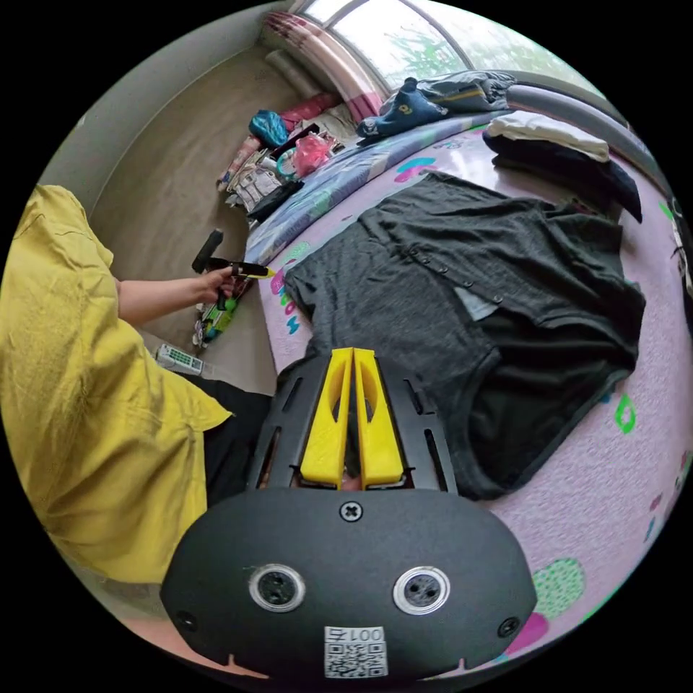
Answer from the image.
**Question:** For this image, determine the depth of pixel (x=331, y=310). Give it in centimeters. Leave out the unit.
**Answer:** 35.3

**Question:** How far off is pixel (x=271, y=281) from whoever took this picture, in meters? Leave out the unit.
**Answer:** 0.589

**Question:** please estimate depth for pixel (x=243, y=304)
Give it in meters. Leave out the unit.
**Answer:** 2.486

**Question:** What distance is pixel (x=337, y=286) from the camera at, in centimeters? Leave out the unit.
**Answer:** 37.6

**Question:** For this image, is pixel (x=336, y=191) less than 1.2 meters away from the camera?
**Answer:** yes

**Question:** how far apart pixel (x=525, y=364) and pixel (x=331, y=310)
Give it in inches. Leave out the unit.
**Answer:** 11.8

